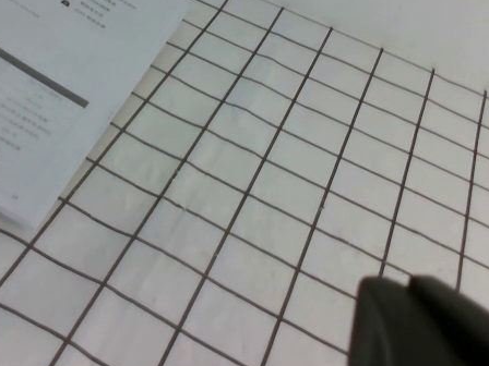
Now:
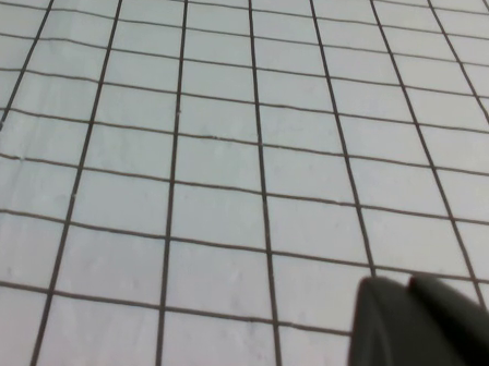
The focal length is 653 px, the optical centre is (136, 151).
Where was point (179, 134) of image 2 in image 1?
[316, 228]
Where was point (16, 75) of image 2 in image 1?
[198, 131]
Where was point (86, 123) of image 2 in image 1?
[242, 193]
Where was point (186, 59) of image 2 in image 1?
[343, 158]
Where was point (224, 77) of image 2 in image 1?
[372, 187]
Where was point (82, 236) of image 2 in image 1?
[213, 292]
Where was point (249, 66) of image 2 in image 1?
[398, 183]
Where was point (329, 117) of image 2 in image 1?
[454, 255]
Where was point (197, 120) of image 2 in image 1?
[335, 220]
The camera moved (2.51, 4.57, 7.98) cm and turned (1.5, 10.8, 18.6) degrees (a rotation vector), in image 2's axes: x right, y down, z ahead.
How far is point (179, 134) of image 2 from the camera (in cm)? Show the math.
Match in image 1: (316, 228)
Lens distortion: small
Without the rotation = (316, 228) rotated by (-1.5, -10.8, -18.6) degrees = (208, 202)
Parallax in y = 202 − 134 = 68 px
Pixels from centre = 202 − 151 = 51 px
Depth = (focal length × move down − pixels from centre × move ahead) / parallax = (653 × 4.57 − 51 × 7.98) / 68 = (2984.21 − 406.98) / 68 = 2577.23 / 68 = 37.9 cm
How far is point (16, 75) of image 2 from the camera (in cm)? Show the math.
Match in image 1: (198, 131)
Lens distortion: small
Without the rotation = (198, 131) rotated by (-1.5, -10.8, -18.6) degrees = (70, 149)
Parallax in y = 149 − 75 = 74 px
Pixels from centre = 149 − 151 = -2 px
Depth = (focal length × move down − pixels from centre × move ahead) / parallax = (653 × 4.57 − (-2) × 7.98) / 74 = (2984.21 − (-15.96)) / 74 = 3000.17 / 74 = 40.5 cm
